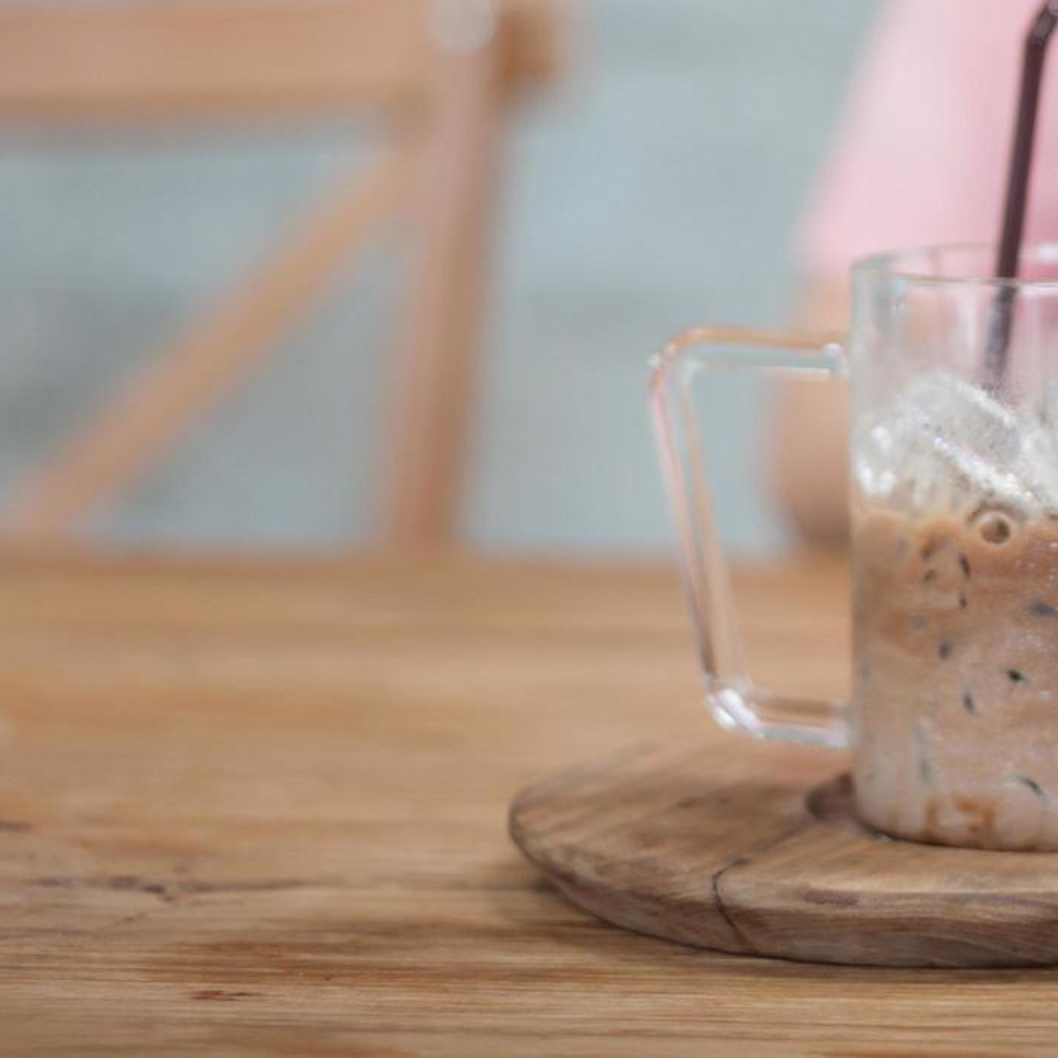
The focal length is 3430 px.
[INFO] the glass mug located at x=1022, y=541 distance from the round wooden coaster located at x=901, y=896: 7.2 cm.
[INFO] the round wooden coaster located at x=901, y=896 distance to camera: 62.3 cm.
